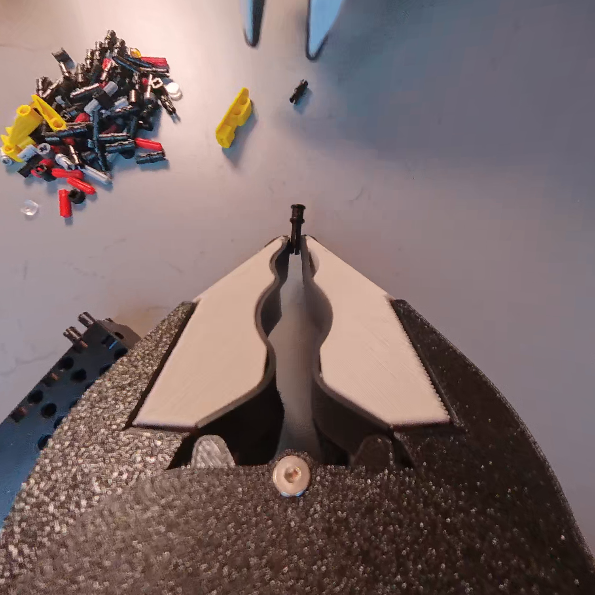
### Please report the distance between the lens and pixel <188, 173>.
177 millimeters.

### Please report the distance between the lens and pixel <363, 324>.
89 millimeters.

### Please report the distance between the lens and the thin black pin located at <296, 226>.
148 millimeters.

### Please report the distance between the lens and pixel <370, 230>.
166 millimeters.

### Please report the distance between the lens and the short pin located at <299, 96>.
180 millimeters.

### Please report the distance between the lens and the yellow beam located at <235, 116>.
174 millimeters.

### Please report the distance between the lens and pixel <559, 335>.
150 millimeters.

